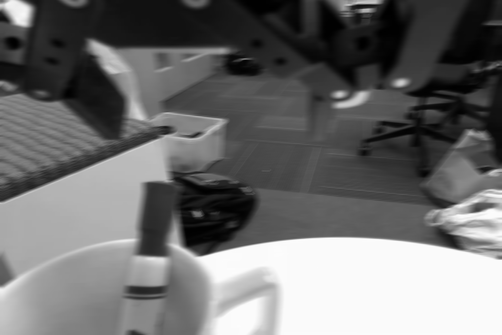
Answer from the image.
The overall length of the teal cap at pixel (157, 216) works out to 3.4 centimeters.
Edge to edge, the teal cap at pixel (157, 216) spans 1.5 centimeters.
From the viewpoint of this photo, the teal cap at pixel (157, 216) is 15.5 centimeters away.
